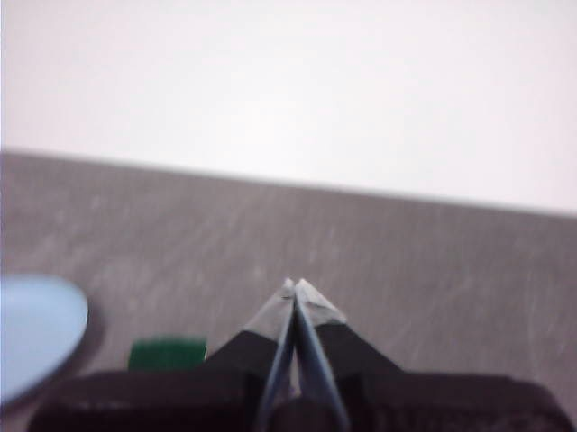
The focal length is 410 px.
(1) distance camera the spot at x=198, y=184
Answer in a sentence.
Solution: Looking through the camera, the spot at x=198, y=184 is about 31.3 in away.
(2) Which is the closer of the two, the plate at pixel x=36, y=328 or the sponge at pixel x=169, y=352? Answer in a sentence.
Solution: Comparing how far the plate at pixel x=36, y=328 and the sponge at pixel x=169, y=352 are from the camera, the nearer is the sponge.
(3) Give an estimate of the distance between the plate at pixel x=36, y=328 and the sponge at pixel x=169, y=352. Answer in a sentence.
Solution: The vector from the plate at pixel x=36, y=328 to the sponge at pixel x=169, y=352 has a length of 6.6 in.
(4) Which sits in front relative to the camera, the spot at x=289, y=57 or the spot at x=535, y=340? Answer in a sentence.
Solution: Checking the spot at x=289, y=57 against the spot at x=535, y=340, the one with less depth is the spot at x=535, y=340.
(5) Who is nearer to the camera, the spot at x=224, y=332 or the spot at x=37, y=22? Answer in a sentence.
Solution: The spot at x=224, y=332 and the spot at x=37, y=22 differ in depth, and the closer of them is the spot at x=224, y=332.
